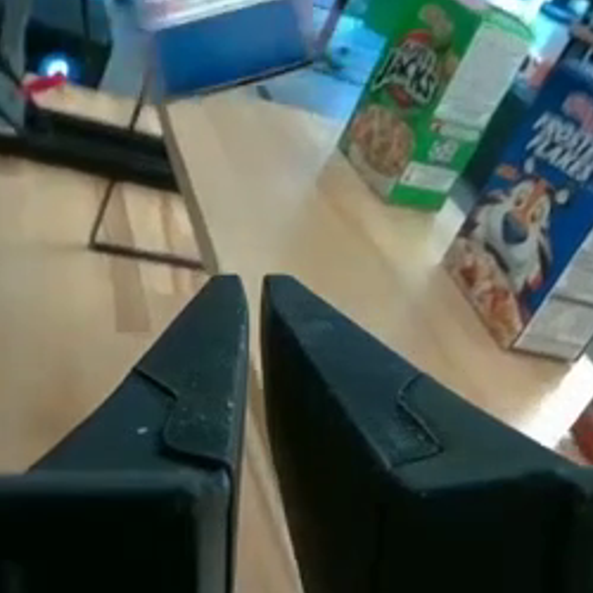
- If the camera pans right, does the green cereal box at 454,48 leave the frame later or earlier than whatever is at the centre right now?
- Later.
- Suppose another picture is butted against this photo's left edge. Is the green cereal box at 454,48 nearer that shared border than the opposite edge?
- No.
